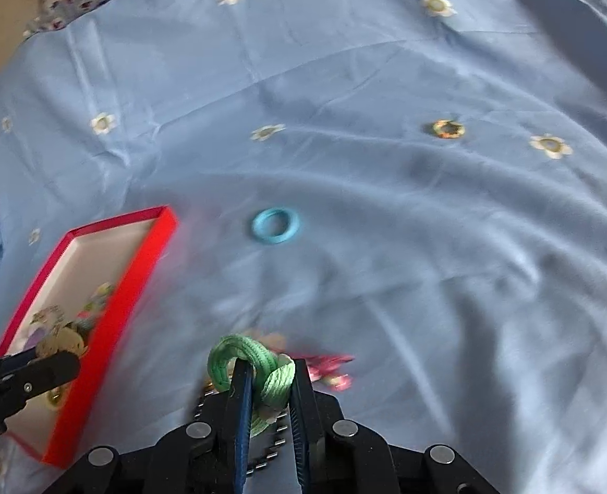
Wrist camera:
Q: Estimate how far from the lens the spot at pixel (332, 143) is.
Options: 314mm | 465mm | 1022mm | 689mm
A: 314mm
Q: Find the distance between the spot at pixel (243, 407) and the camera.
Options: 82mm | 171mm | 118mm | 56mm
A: 82mm
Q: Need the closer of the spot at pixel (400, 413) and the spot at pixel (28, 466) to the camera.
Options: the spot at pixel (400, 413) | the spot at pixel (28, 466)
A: the spot at pixel (400, 413)
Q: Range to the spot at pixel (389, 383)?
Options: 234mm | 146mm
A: 146mm
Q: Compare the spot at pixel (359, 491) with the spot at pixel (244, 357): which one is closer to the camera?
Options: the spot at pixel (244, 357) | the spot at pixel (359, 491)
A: the spot at pixel (359, 491)
